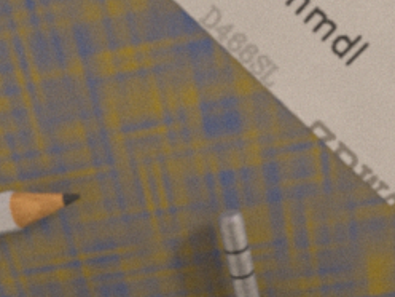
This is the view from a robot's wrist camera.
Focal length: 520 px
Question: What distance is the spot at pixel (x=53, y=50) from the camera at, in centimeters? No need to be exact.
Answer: 12 cm

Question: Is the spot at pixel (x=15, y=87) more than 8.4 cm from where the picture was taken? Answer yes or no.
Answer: yes

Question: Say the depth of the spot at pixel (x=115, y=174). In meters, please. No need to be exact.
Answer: 0.13 m

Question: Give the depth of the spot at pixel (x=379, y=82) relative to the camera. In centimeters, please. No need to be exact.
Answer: 13 cm

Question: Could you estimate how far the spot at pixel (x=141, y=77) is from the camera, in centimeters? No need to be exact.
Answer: 13 cm

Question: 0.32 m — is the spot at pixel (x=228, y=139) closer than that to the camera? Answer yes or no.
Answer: yes

